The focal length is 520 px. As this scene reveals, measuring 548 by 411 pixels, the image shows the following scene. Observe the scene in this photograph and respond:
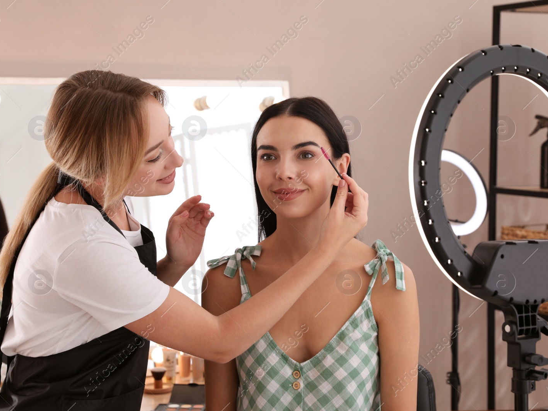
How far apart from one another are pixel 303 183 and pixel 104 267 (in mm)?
485

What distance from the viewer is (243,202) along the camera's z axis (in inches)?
81.4

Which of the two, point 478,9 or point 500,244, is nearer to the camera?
point 500,244

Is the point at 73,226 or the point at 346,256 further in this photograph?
the point at 346,256

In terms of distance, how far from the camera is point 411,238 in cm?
235

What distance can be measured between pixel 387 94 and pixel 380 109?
7 centimetres

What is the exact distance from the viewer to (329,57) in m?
2.12

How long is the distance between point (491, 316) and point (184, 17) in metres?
1.80

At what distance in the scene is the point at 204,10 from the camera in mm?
1943

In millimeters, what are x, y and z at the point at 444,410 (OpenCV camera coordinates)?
(822, 989, 2499)

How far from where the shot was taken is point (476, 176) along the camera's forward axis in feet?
3.93

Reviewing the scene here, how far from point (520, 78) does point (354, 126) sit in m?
0.91

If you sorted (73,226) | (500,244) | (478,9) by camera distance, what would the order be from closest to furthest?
(500,244) → (73,226) → (478,9)

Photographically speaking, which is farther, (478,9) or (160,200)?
(478,9)

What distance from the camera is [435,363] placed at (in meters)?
2.45

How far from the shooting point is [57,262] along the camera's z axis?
91cm

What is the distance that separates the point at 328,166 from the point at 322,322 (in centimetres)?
37

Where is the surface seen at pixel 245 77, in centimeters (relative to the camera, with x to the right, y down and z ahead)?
(-11, -50, 202)

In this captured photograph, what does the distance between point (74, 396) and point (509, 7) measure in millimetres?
2159

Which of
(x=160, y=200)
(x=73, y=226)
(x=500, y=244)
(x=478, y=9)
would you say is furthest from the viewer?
(x=478, y=9)

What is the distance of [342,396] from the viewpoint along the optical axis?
3.76 feet

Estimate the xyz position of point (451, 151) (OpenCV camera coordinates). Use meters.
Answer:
(0.41, -0.12, 1.19)

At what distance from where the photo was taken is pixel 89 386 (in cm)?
101
